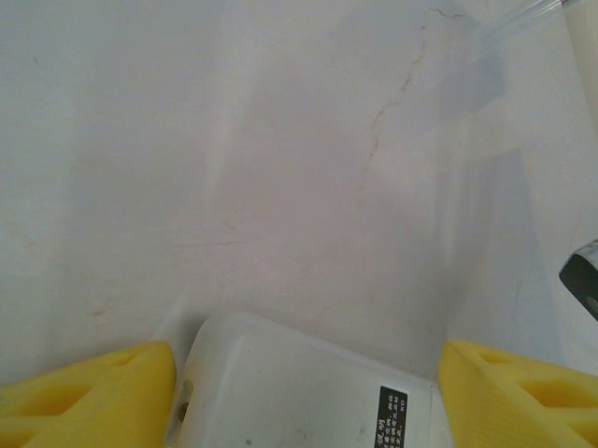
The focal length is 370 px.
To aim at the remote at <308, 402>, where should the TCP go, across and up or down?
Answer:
1 mm right and 20 mm down.
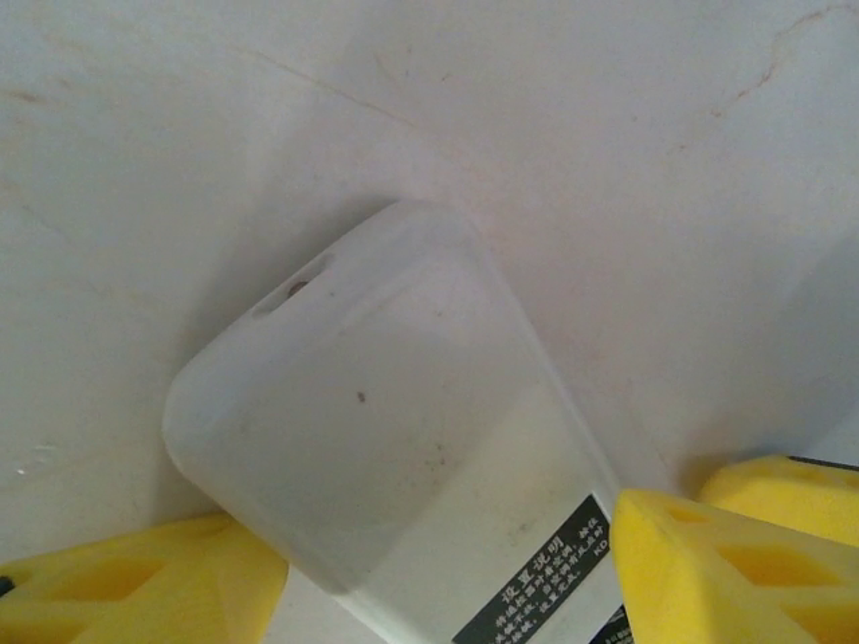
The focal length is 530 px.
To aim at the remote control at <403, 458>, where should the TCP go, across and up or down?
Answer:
6 mm left and 19 mm up.
